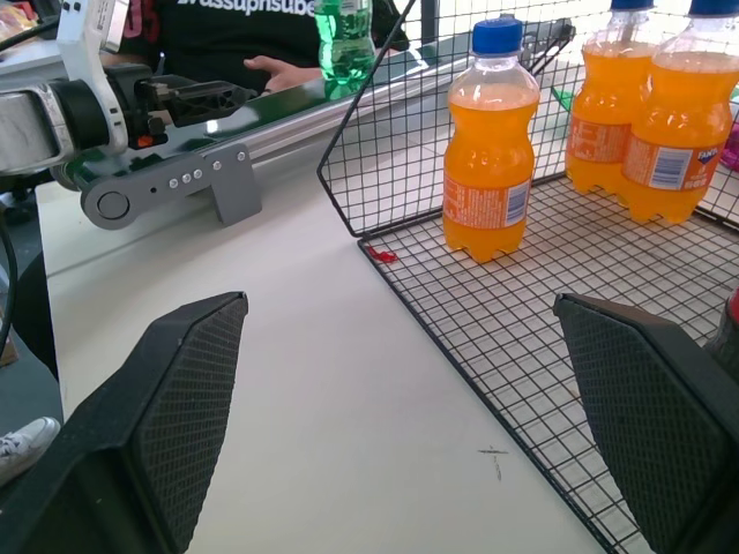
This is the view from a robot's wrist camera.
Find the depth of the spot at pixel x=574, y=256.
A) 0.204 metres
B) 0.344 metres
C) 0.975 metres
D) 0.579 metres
B)
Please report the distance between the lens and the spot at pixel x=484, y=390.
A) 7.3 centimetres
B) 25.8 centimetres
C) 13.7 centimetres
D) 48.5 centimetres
B)
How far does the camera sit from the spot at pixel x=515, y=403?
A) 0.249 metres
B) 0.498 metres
A)
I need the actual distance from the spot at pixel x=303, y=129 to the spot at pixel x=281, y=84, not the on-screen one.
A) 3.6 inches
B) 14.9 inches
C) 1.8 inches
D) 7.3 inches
B)
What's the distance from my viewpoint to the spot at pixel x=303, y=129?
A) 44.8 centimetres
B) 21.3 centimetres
A)
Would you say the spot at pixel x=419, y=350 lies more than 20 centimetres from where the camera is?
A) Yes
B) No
A)
